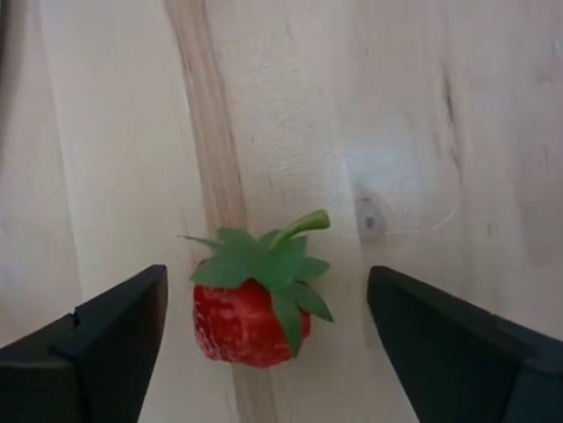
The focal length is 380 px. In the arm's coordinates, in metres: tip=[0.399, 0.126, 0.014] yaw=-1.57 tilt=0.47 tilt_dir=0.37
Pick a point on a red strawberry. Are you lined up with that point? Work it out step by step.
Red strawberry: at (253, 302)
Spot straight below the gripper: (270, 281)
Offset right in the picture: about -0.005 m
Offset up in the picture: about -0.006 m
Picture right, in the arm's axes = (cos(yaw), sin(yaw)) = (cos(-1.57), sin(-1.57)) = (0.001, -1.000)
Picture up, in the arm's axes = (-sin(yaw), cos(yaw)) = (1.000, 0.001)
Move = offset right * picture right + offset up * picture up = -0.005 * (0.001, -1.000) + (-0.006) * (1.000, 0.001) = (-0.006, 0.005) m
Target = tip + move = (0.399, 0.126) + (-0.006, 0.005) = (0.393, 0.131) m
Distance to move = sqrt((-0.006)^2 + 0.005^2) = 0.008 m
Lined up (within 0.02 m)? 0.008 < 0.02, so yes
